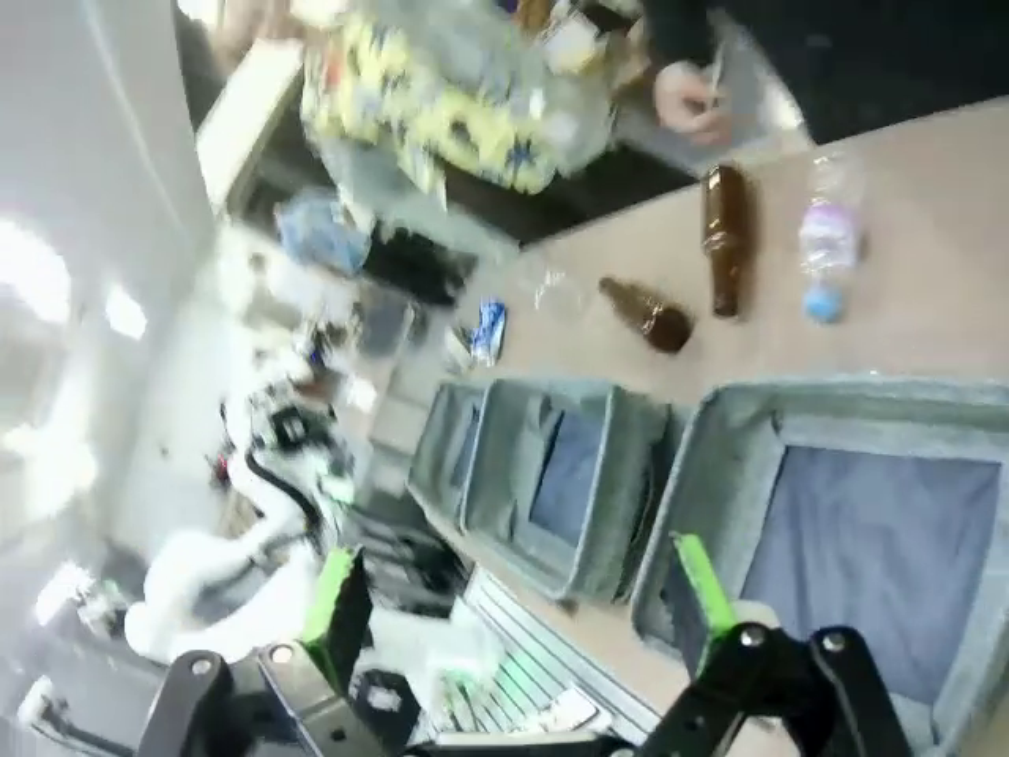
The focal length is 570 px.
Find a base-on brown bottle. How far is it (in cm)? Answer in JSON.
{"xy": [642, 308], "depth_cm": 64.0}
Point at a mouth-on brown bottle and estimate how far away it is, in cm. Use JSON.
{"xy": [727, 212], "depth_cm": 56.3}
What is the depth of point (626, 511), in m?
0.527
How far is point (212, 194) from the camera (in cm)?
439.4
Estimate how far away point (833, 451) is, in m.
0.395
